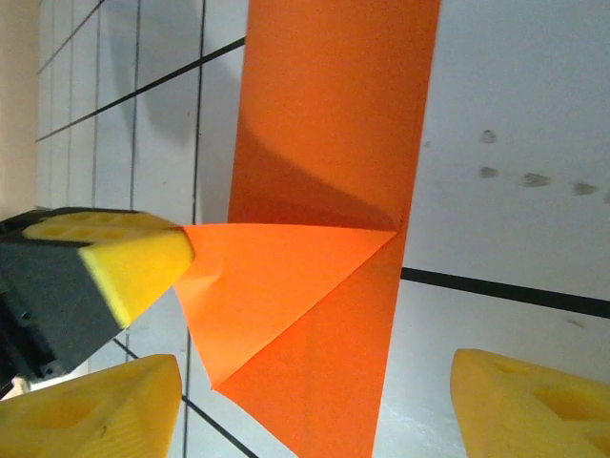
Pick the nearer of point (583, 274) and point (171, 304). Answer: Point (583, 274).
Pick the nearer of point (294, 216) and point (576, 108). Answer: Point (576, 108).
Pick the nearer of point (318, 255) and point (111, 343). Answer: Point (318, 255).
Depth estimate for point (304, 373), please. Answer: 0.154 m.
